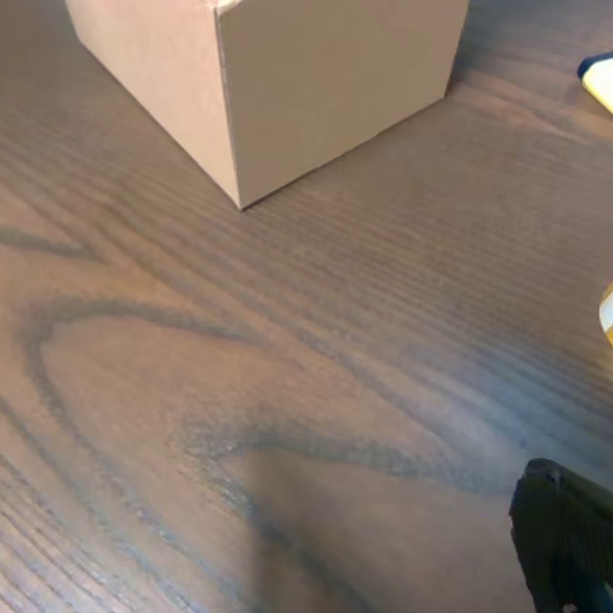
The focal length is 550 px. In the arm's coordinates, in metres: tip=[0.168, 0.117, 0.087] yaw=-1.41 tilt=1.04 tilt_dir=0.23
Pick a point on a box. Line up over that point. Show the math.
Box: pixel (273, 79)
Spot straight below the gripper: (271, 589)
Offset right in the image ≈ 0.008 m
Offset up in the image ≈ 0.172 m
Image right, in the arm's axes = (cos(yaw), sin(yaw)) = (cos(-1.41), sin(-1.41)) = (0.160, -0.987)
Image up, in the arm's axes = (-sin(yaw), cos(yaw)) = (0.987, 0.160)
Move = offset right × image right + offset up × image up = 0.008 × (0.160, -0.987) + 0.172 × (0.987, 0.160) = (0.171, 0.020) m
Goal = tip + move = (0.168, 0.117) + (0.171, 0.020) = (0.339, 0.137) m
Distance to move = √(0.171² + 0.020²) = 0.172 m
Already lined up (within 0.02 m)? 0.172 ≥ 0.02, so no
